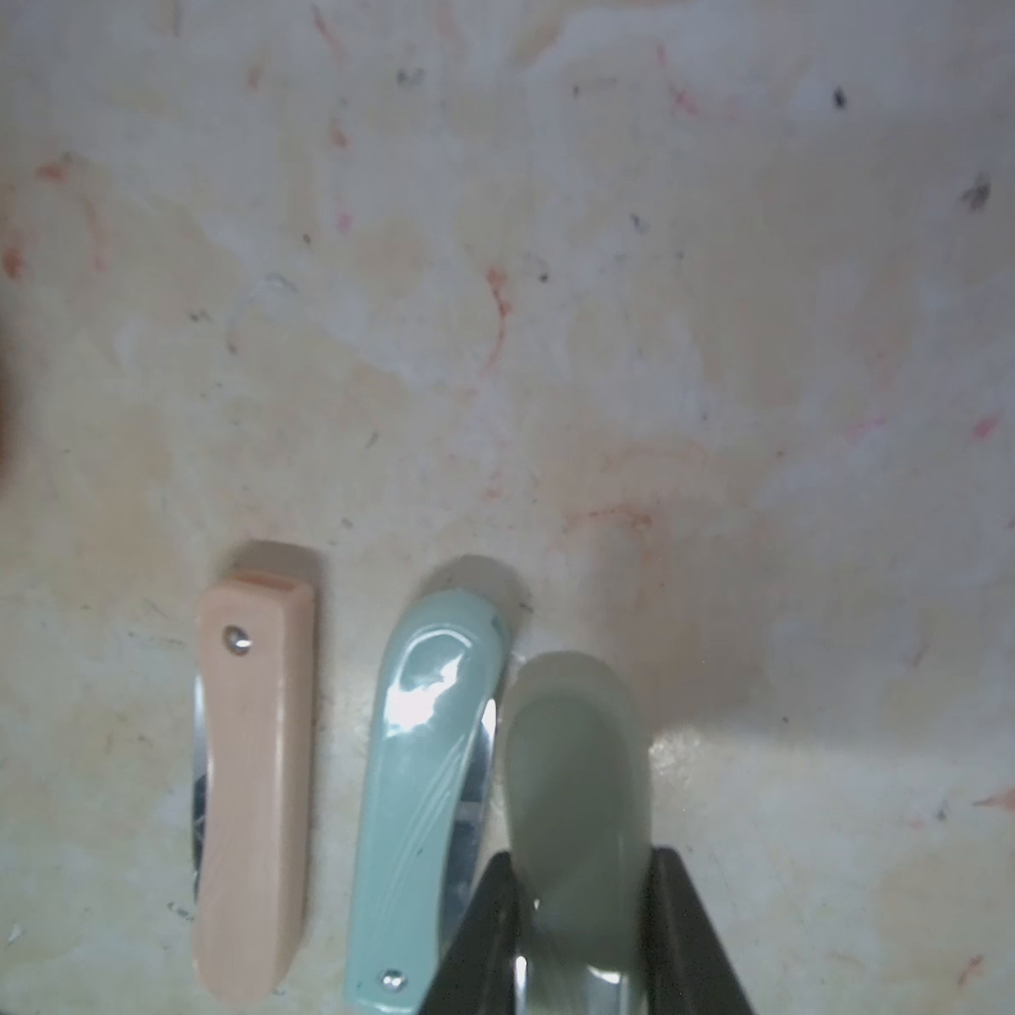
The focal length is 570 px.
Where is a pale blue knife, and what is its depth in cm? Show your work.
Position in the image: (427, 780)
Edge pixels: (364, 794), (485, 810)
Apparent span = sqrt((485 - 364)^2 + (810 - 794)^2) = 122 px
Physical span ≈ 2.5 cm
Distance from the camera = focal length * physical span / apparent span = 570 * 2.5 / 122 = 11.7 cm
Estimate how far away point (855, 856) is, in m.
0.120
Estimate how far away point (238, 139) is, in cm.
9.5
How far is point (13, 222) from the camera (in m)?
0.100
